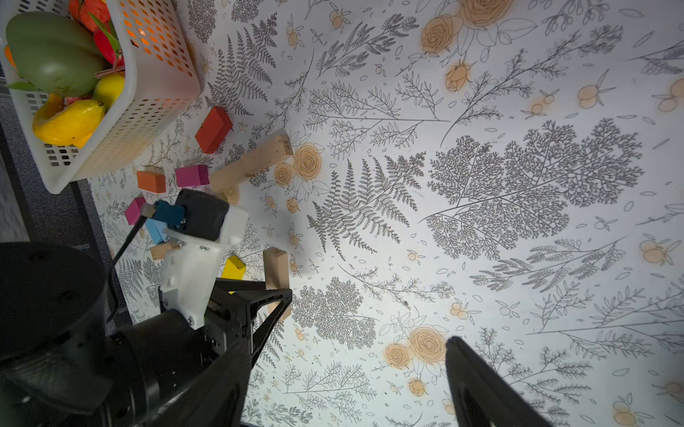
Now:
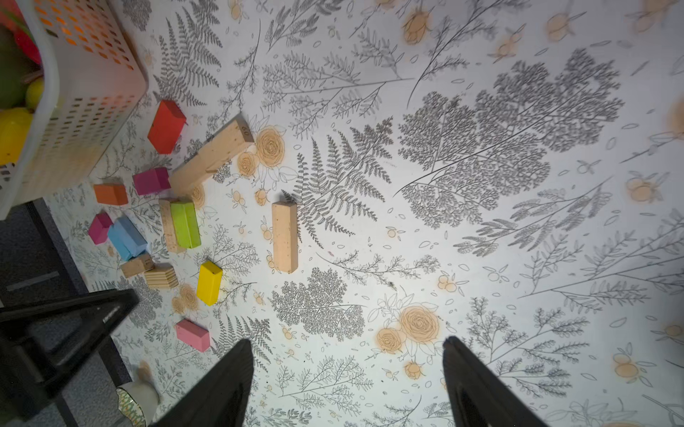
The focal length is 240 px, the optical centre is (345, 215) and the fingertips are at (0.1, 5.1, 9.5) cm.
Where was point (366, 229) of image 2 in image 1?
[388, 249]
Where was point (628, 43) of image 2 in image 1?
[653, 120]
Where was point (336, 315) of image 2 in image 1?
[349, 324]
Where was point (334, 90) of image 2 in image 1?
[374, 121]
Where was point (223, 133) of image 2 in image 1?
[266, 143]
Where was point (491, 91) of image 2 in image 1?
[520, 143]
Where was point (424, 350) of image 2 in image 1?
[430, 370]
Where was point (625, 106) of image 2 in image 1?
[644, 175]
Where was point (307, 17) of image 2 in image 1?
[357, 54]
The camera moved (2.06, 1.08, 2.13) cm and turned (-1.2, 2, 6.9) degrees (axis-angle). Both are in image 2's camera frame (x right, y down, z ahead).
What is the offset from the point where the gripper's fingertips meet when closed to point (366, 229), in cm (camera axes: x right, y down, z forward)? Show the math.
Same point in image 1: (388, 249)
Lens distortion: small
Corrected for the turn = (388, 249) rotated by (1.2, -2, -6.9) degrees = (383, 239)
Parallax in x = 383 - 366 = 17 px
Pixels from centre = 383 - 345 = 38 px
Depth = (focal length * move right - pixels from centre * move ahead) / parallax = (240 * 2.06 - 38 * 2.13) / 17 = (494.4 - 80.94) / 17 = 413.46 / 17 = 24.3 cm
Right of the camera = (x - centre x) * depth / focal length = (366 - 345) * 24.3 / 240 = 2.1 cm
Down from the camera = (y - centre y) * depth / focal length = (229 - 215) * 24.3 / 240 = 1.4 cm
From the fingertips = (right, down, depth) - fingertips = (2.1, 1.4, 24.3) - (0.1, 5.1, 9.5) = (2.0, -3.7, 14.8) cm
Would closing now pinch that exact spot? no
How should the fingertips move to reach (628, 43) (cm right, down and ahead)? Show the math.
Same point in image 1: (653, 120)
Lens distortion: small, but non-square pixels can throw off triangulation
Depth by eye ≈ 15.0 cm
Right of the camera ≈ 17.8 cm
Down from the camera ≈ -10.1 cm
From the fingertips = (right, down, depth) - fingertips = (17.8, -10.1, 15.0) - (0.1, 5.1, 9.5) = (17.7, -15.2, 5.5) cm
Would closing now pinch that exact spot? no
